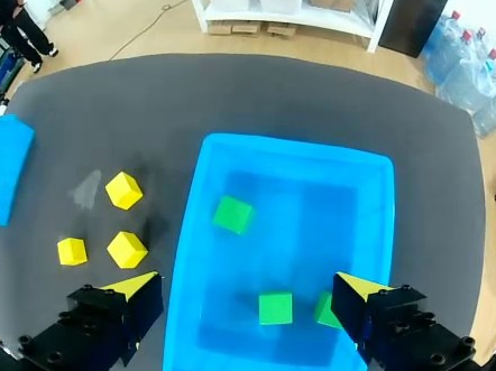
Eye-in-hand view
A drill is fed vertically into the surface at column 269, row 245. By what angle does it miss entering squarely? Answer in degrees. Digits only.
1

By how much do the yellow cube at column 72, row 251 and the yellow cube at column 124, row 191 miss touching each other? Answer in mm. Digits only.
83

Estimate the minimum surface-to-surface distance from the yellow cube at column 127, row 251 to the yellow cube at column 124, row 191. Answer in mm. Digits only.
31

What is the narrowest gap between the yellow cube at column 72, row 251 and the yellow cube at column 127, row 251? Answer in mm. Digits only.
61

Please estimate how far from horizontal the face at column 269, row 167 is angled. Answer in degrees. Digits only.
89

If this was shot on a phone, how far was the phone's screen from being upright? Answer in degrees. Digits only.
72

